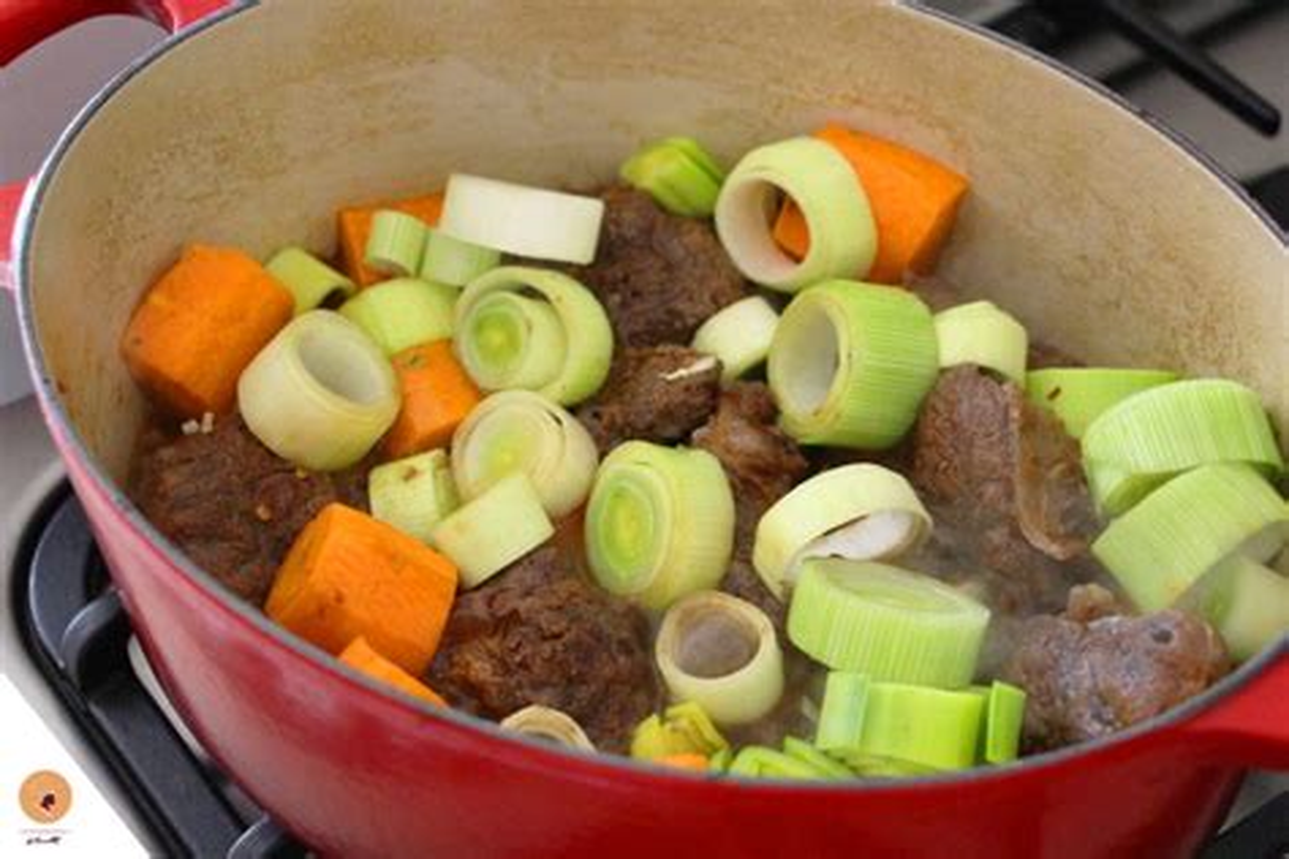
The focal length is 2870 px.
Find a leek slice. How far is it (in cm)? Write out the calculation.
Location: (885, 623)
Edges: (792, 599), (980, 645)
Apparent span = sqrt((980 - 792)^2 + (645 - 599)^2) = 194 px
True span ≈ 4.1 cm
Distance from the camera = focal length * true span / apparent span = 2870 * 4.1 / 194 = 60.7 cm
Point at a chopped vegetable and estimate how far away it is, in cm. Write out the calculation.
Location: (893, 202)
Edges: (784, 202), (955, 213)
Apparent span = sqrt((955 - 784)^2 + (213 - 202)^2) = 171 px
True span ≈ 4.3 cm
Distance from the camera = focal length * true span / apparent span = 2870 * 4.3 / 171 = 72.2 cm
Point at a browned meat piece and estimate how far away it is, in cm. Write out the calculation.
Location: (235, 501)
Edges: (134, 485), (363, 509)
Apparent span = sqrt((363 - 134)^2 + (509 - 485)^2) = 230 px
True span ≈ 5.2 cm
Distance from the camera = focal length * true span / apparent span = 2870 * 5.2 / 230 = 64.9 cm
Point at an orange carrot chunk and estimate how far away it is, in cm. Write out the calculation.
Location: (363, 588)
Edges: (284, 561), (447, 615)
Apparent span = sqrt((447 - 284)^2 + (615 - 561)^2) = 172 px
True span ≈ 3.7 cm
Distance from the camera = focal length * true span / apparent span = 2870 * 3.7 / 172 = 61.7 cm
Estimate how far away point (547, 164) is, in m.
0.744
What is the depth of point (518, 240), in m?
0.713
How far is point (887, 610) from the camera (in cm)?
61.0
